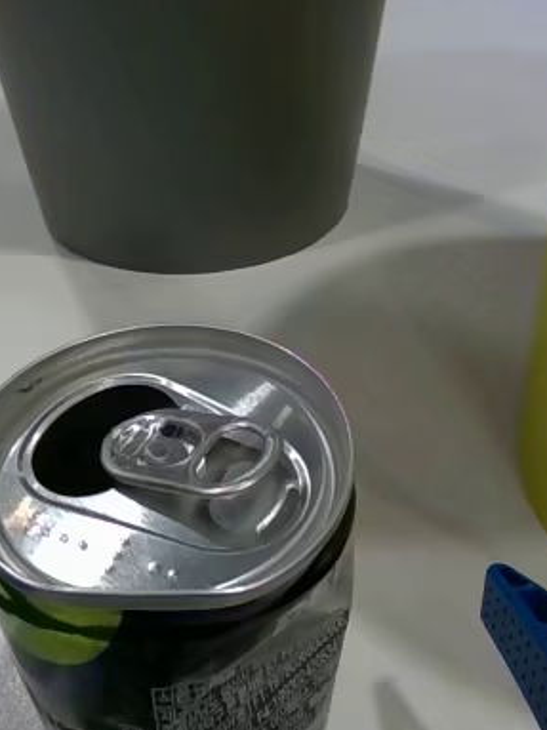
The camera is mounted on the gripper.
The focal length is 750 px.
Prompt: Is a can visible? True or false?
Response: True.

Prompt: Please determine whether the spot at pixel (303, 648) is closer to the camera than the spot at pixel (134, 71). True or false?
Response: True.

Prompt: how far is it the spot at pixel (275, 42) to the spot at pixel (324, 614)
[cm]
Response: About 22.9 centimetres.

